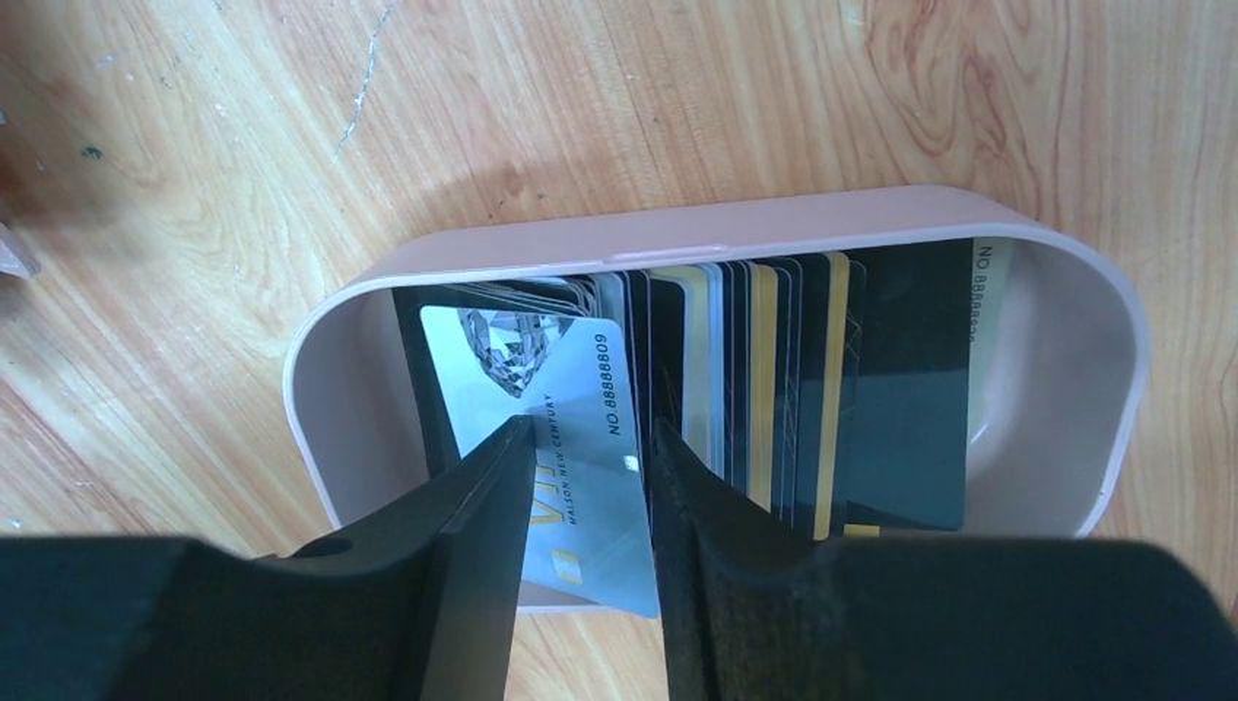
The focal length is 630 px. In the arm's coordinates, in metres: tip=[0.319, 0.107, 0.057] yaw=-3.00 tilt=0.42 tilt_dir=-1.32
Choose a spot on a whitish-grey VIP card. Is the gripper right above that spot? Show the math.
Whitish-grey VIP card: pixel (521, 364)
Spot straight below the gripper: (588, 429)
Offset right in the image: about -0.015 m
Offset up in the image: about 0.018 m
Image right, in the arm's axes = (cos(yaw), sin(yaw)) = (cos(-3.00), sin(-3.00)) = (-0.990, -0.141)
Image up, in the arm's axes = (-sin(yaw), cos(yaw)) = (0.141, -0.990)
Move = offset right * image right + offset up * image up = -0.015 * (-0.990, -0.141) + 0.018 * (0.141, -0.990) = (0.017, -0.016) m
Target = tip + move = (0.319, 0.107) + (0.017, -0.016) = (0.336, 0.091) m
Distance to move = sqrt(0.017^2 + (-0.016)^2) = 0.023 m
Lined up (within 0.02 m)? 0.023 >= 0.02, so no
